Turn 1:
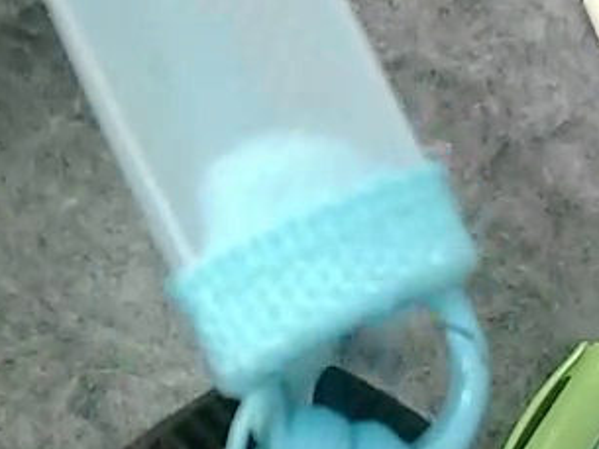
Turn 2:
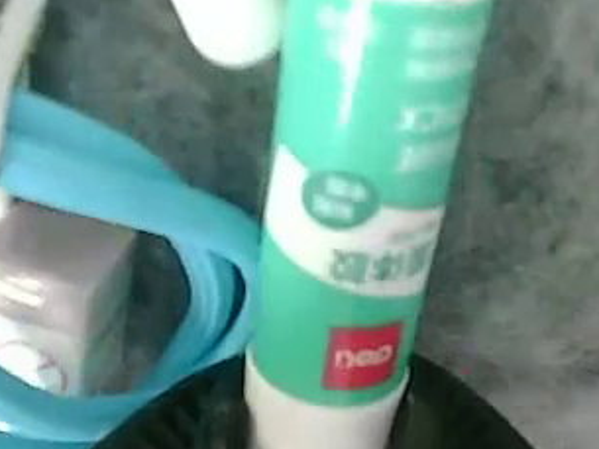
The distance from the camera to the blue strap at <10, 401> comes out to 4.0 in.
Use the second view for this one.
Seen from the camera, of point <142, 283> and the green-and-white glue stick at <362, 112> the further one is point <142, 283>.
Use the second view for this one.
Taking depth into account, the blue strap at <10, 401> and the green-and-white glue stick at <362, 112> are 2.0 in apart.
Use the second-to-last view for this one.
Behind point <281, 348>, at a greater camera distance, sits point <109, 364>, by 3.7 in.
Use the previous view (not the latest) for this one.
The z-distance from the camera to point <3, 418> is 7.2 in.
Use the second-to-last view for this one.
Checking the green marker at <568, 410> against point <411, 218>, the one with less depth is point <411, 218>.
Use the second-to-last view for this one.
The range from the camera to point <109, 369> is 7.4 in.
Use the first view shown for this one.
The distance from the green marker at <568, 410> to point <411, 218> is 4.1 in.
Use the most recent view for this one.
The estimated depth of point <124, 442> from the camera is 4.0 in.
